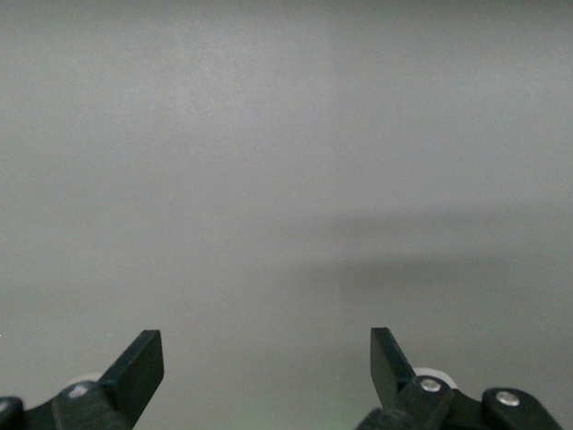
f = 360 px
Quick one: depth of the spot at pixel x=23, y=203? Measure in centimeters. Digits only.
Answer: 55.4
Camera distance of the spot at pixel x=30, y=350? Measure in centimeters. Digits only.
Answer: 60.9
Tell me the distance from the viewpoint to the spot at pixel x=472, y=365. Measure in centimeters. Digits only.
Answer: 59.8
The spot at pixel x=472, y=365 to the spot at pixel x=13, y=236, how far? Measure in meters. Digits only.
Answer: 0.781
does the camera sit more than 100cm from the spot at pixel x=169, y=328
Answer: no
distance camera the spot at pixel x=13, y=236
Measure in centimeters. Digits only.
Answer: 56.6
